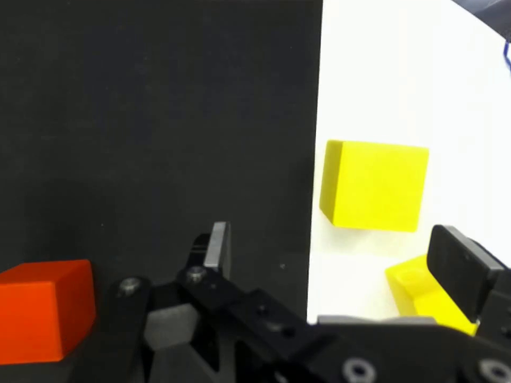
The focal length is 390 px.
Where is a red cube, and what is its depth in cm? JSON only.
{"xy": [17, 319], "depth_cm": 22.9}
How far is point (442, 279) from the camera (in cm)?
15.3
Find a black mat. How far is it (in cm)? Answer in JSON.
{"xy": [150, 122], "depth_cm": 26.7}
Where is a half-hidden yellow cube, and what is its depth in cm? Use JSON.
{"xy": [416, 287], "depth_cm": 24.7}
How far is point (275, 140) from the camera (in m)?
0.270
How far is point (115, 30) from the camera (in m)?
0.257
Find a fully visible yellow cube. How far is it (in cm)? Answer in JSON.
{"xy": [379, 186], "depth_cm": 22.1}
